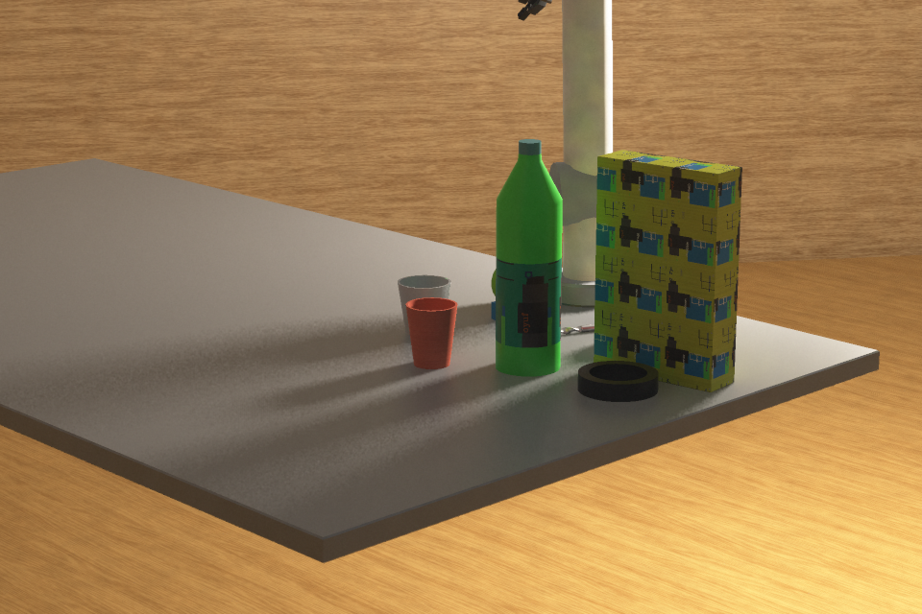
So how far away from us is the bottle at (528, 268) in this picture? (in m) -> 2.70
How far away from the viewer does the cup at (431, 331) sit? (in m) -> 2.75
Is the point at (548, 155) out past 3 m from the camera? Return a boolean. -> True
